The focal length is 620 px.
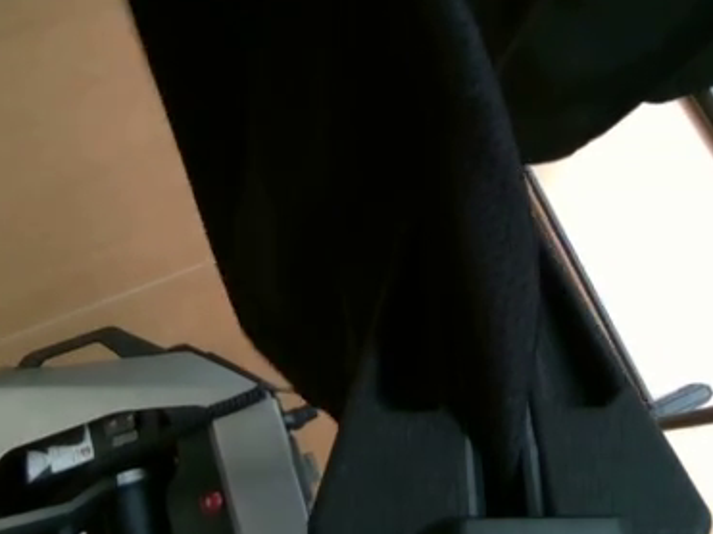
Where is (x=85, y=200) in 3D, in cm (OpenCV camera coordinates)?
(-56.5, -14.0, 134.7)

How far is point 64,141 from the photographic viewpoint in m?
1.393

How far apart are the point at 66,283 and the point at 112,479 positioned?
1.608 ft

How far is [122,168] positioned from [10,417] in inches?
23.13

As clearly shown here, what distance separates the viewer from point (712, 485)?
111.3 cm

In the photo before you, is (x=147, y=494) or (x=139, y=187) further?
(x=139, y=187)

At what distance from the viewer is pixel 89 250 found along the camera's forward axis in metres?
1.313

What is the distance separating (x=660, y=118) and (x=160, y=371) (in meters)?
1.160

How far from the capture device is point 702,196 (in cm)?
126.7

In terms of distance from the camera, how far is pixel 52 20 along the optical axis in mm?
1493

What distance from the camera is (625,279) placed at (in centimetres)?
123.2

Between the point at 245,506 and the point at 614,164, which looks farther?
the point at 614,164

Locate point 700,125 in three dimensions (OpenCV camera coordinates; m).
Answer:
(0.774, -0.318, 1.310)

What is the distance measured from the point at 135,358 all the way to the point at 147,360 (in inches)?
0.77

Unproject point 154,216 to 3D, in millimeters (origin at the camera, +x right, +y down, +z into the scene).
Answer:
(-417, -106, 1327)

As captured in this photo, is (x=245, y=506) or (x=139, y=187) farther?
(x=139, y=187)

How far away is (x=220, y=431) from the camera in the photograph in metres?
0.935

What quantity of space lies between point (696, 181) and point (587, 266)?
32.6cm

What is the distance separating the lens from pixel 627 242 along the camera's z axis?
125.3 centimetres

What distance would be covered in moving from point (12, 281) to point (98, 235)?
7.29 inches

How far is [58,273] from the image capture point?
1303 mm
